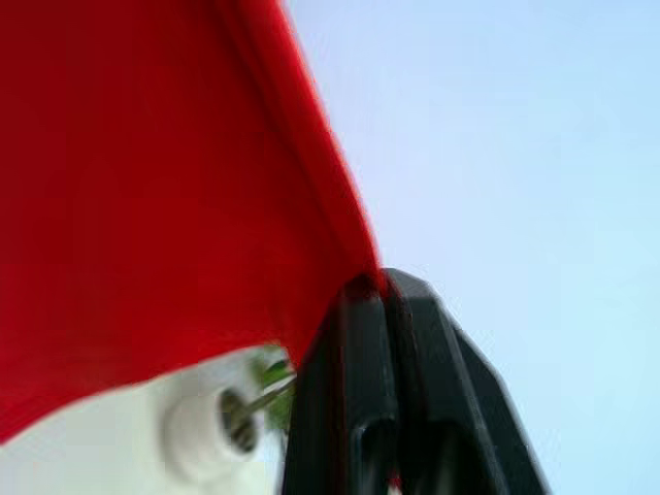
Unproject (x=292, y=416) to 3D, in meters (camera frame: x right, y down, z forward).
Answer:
(-0.006, 0.026, 0.061)

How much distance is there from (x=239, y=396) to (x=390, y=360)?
1.466ft

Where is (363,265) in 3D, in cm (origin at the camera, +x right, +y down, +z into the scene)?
(0.7, 0.4, 8.0)

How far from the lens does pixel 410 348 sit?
6.6 centimetres

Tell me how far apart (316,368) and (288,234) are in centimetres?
3.5

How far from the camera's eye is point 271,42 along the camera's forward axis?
6.1 cm

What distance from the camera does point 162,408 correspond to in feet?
1.483

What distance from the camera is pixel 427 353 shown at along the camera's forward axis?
64 millimetres

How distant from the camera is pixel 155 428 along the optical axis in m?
0.430

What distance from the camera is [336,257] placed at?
84 millimetres

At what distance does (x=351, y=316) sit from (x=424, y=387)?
0.017 meters

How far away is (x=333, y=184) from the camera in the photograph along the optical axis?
74 millimetres

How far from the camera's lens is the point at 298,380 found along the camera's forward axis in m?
0.066

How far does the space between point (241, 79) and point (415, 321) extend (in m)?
0.052

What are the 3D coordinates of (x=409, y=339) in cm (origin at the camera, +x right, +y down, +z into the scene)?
(1.3, 1.6, 6.6)

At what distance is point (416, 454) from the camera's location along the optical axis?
0.061 meters
